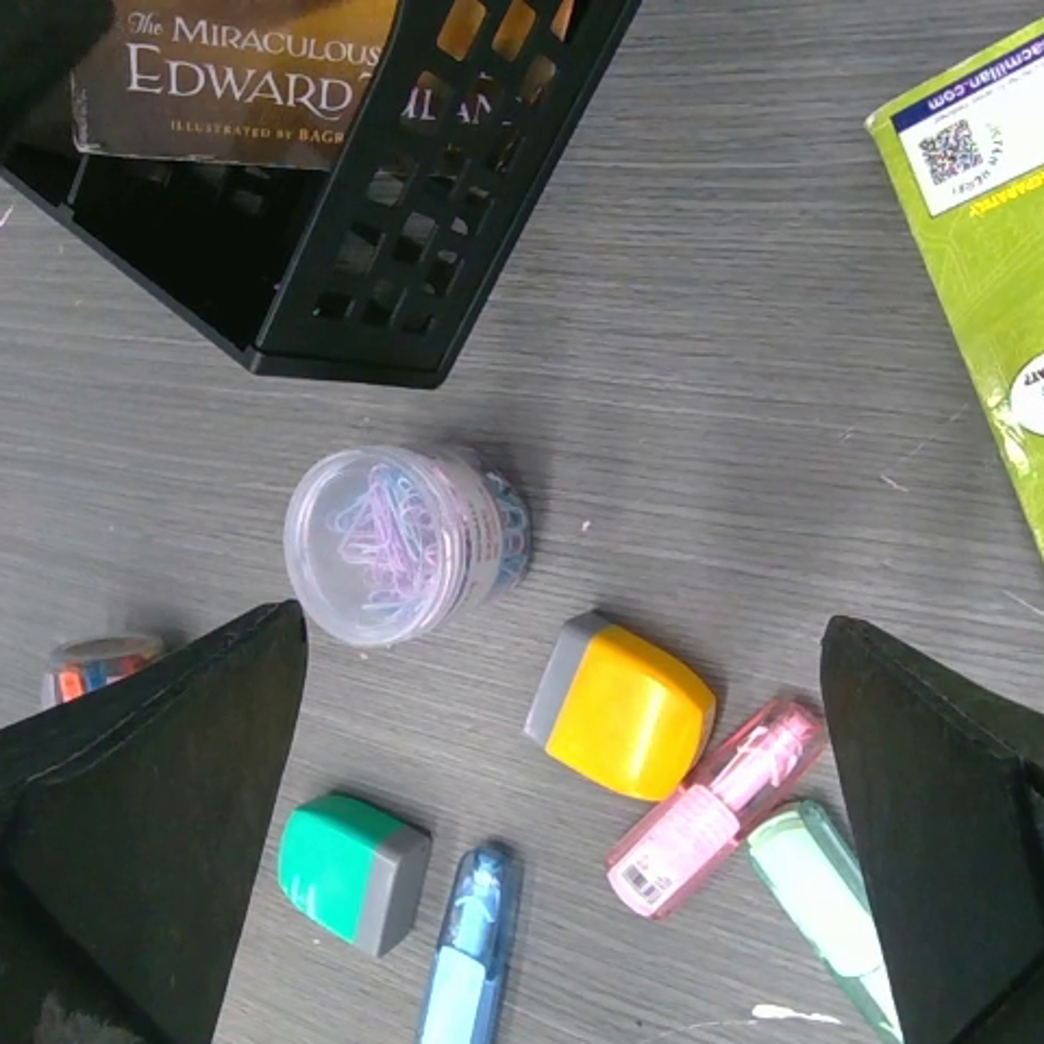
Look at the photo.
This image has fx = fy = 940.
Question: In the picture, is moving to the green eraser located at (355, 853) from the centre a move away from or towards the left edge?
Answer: towards

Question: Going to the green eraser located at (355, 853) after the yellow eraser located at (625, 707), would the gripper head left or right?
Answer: left

